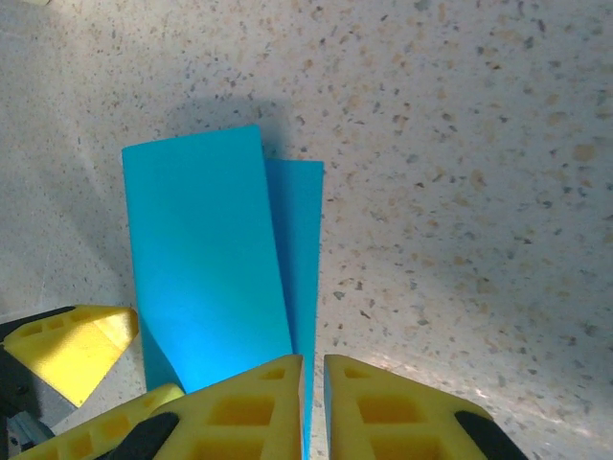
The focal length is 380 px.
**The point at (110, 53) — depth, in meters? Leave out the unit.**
0.222

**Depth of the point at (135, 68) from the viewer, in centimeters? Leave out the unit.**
20.6

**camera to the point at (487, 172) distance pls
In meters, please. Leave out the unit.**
0.100

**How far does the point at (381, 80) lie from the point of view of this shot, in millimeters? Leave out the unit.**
116

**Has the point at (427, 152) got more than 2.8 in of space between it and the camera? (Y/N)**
Y

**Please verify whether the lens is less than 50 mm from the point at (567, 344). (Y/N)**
N

